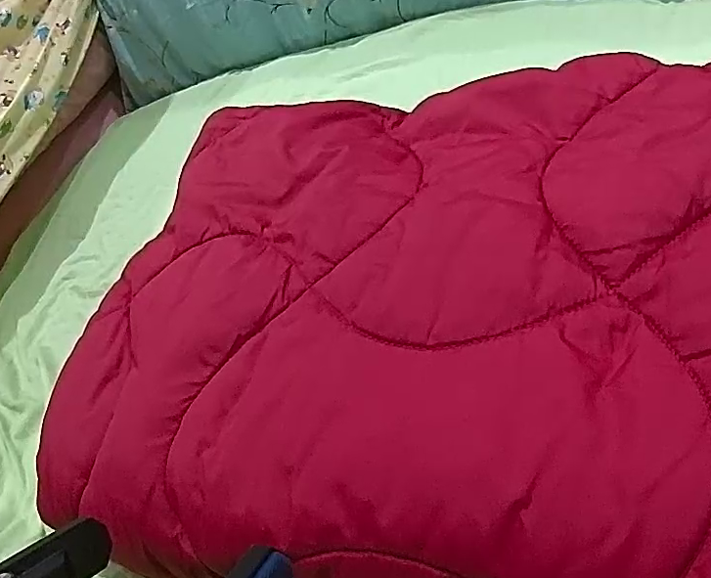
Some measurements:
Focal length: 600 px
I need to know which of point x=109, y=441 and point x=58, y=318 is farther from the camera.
Point x=58, y=318.

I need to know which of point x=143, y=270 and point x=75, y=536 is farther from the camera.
Point x=143, y=270.

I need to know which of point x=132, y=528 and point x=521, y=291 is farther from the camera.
Point x=132, y=528.

